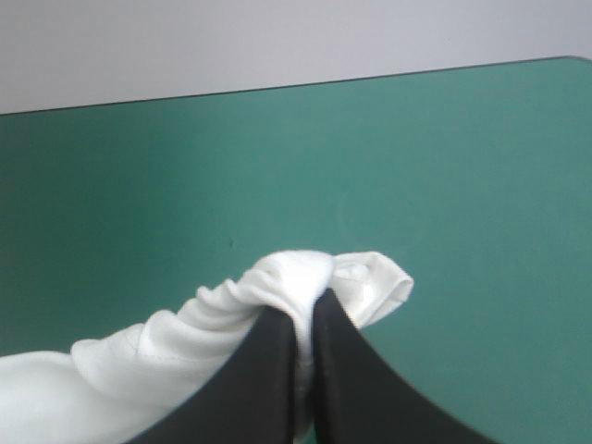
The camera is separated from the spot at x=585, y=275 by 11.7 inches.
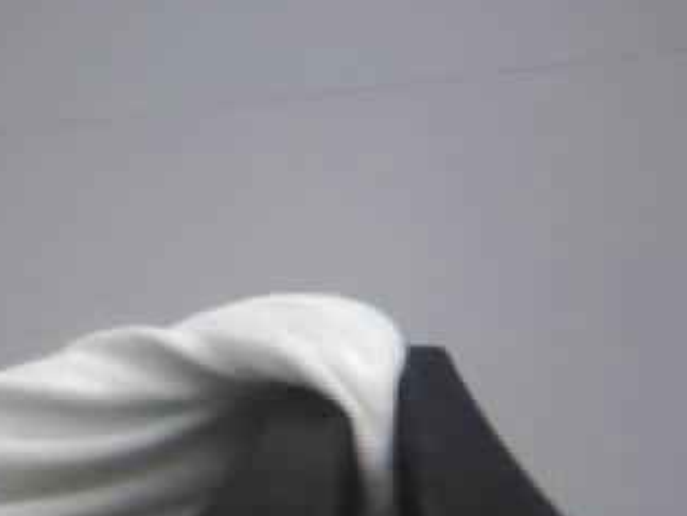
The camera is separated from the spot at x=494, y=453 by 3.8 inches.
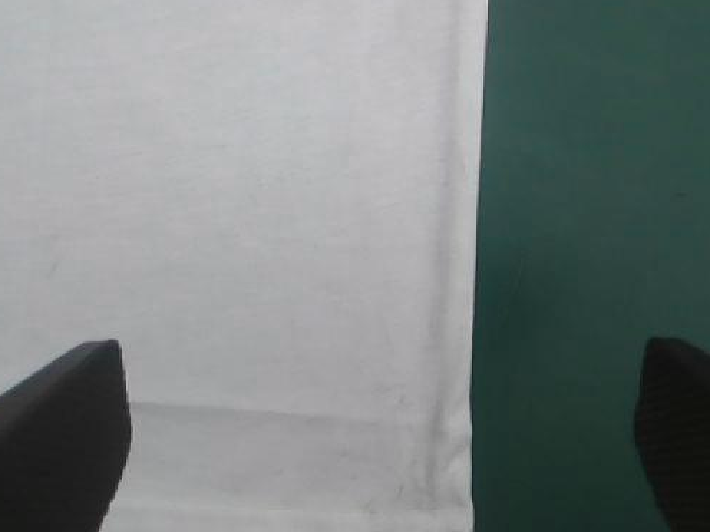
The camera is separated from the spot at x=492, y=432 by 10.1 inches.
